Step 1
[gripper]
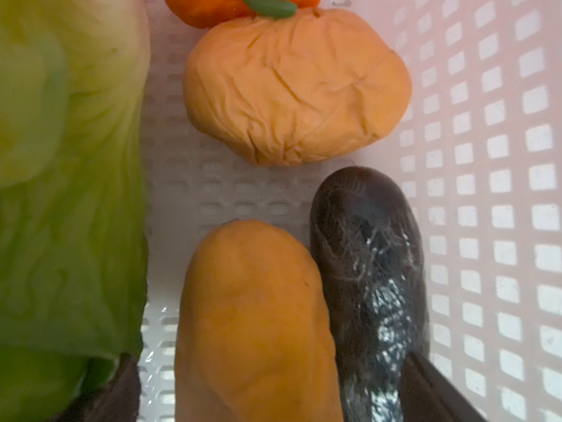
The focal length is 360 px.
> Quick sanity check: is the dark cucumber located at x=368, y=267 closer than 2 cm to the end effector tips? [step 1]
no
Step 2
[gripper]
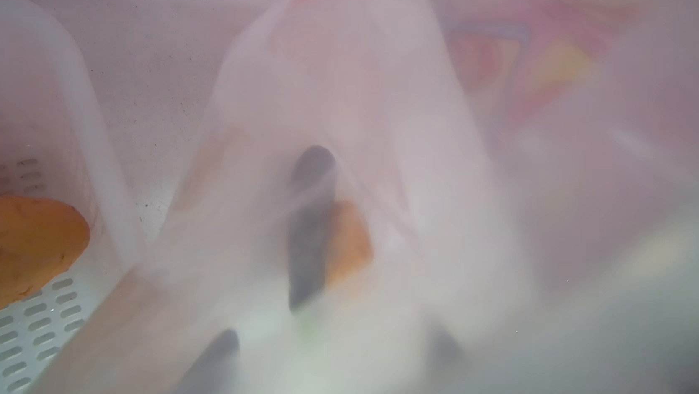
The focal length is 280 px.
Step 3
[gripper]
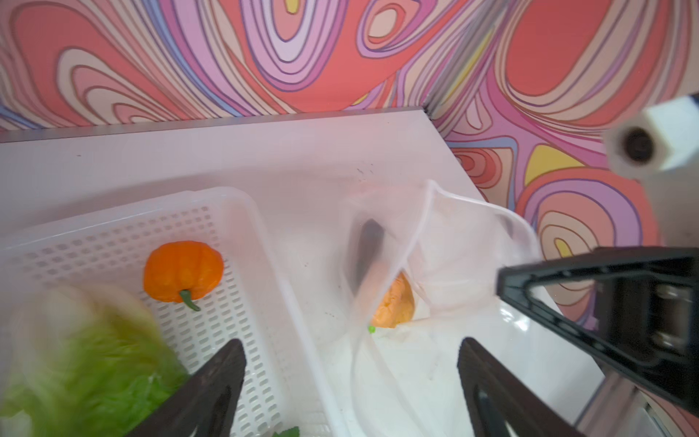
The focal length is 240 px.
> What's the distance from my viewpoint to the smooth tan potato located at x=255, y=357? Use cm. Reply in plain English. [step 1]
10.3 cm, roughly.
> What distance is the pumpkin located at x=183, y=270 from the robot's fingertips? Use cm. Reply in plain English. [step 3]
25.9 cm away.
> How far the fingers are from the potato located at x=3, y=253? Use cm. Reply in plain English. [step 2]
The fingertips are 18.4 cm from the potato located at x=3, y=253.
